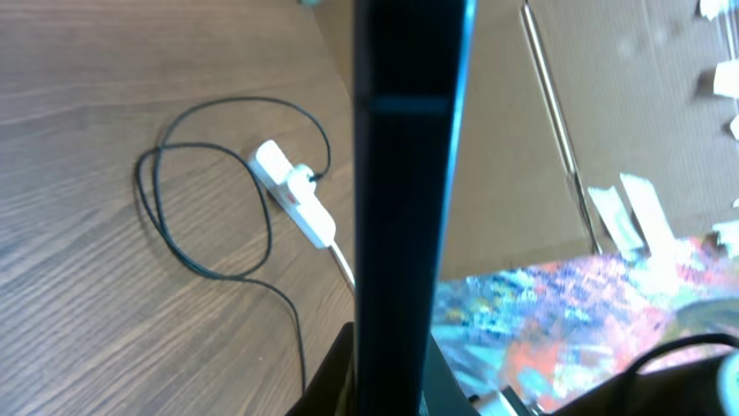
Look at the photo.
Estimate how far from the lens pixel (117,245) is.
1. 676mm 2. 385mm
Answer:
2
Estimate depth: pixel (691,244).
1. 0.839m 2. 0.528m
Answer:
1
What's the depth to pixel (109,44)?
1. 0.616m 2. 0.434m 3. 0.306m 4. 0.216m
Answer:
2
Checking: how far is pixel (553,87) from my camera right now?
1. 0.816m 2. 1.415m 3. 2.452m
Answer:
1
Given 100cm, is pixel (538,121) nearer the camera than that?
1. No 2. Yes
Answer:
2
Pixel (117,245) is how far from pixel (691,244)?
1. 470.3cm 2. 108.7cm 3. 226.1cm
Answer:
2
